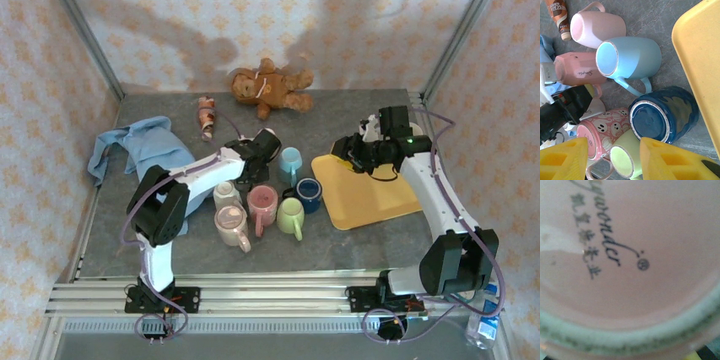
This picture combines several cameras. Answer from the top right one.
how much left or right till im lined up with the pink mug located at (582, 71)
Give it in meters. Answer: left 0.066
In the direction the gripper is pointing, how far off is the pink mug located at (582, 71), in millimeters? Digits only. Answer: 220
